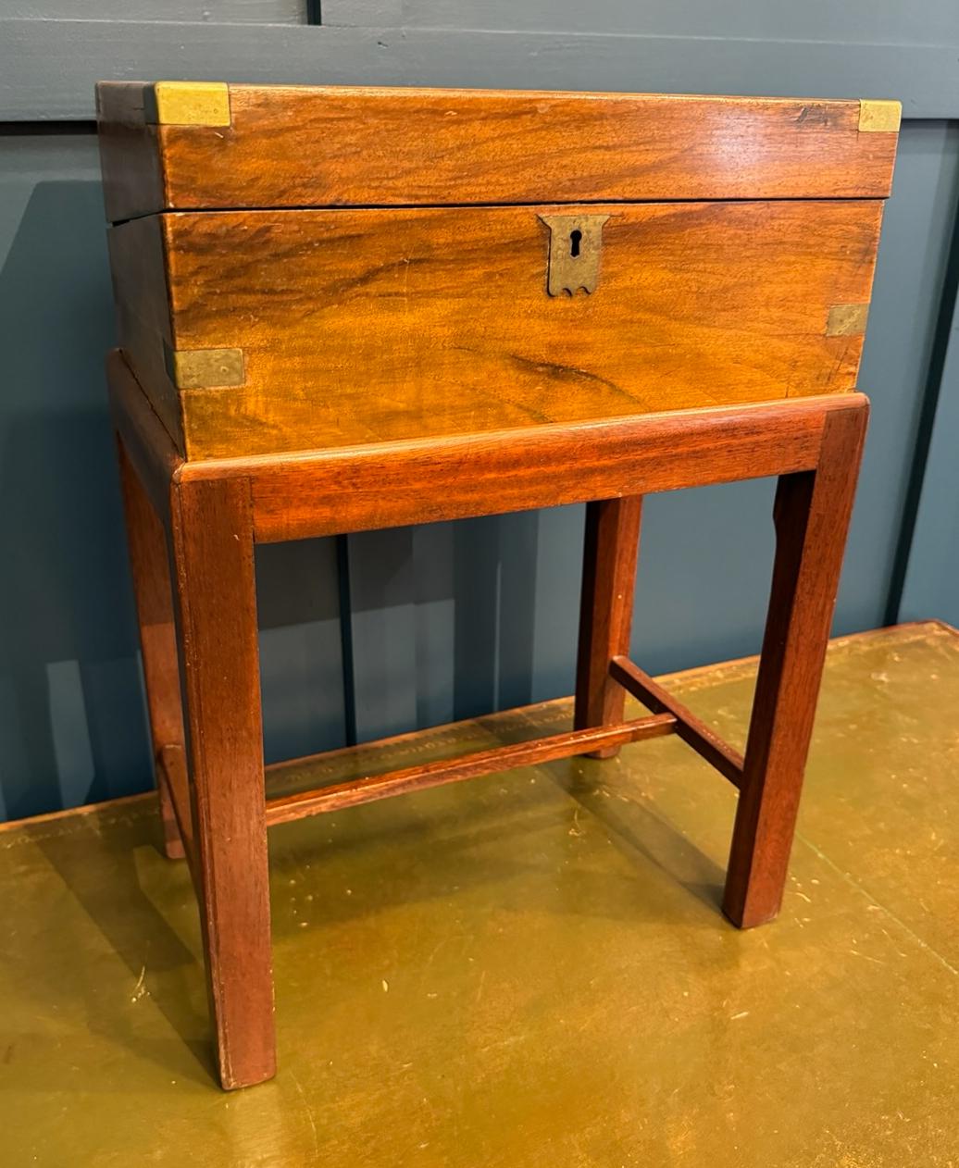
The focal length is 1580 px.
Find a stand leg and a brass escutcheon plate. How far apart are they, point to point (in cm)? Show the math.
Stand leg: at (224, 767), depth: about 86.3 cm
Brass escutcheon plate: at (574, 253), depth: about 83.7 cm
Gap across the image: about 33.4 cm
Depth gap = 86.3 - 83.7 = 2.6 cm
Straight-line distance = sqrt(gap across the image^2 + depth gap^2) = sqrt(33.4^2 + 2.6^2) = 33.5 cm
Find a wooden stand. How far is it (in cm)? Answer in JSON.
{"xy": [430, 493], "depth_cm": 84.9}
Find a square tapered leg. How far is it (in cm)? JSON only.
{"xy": [790, 665], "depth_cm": 99.6}
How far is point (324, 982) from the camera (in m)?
1.02
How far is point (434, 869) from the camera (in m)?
1.14
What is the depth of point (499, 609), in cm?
131.4
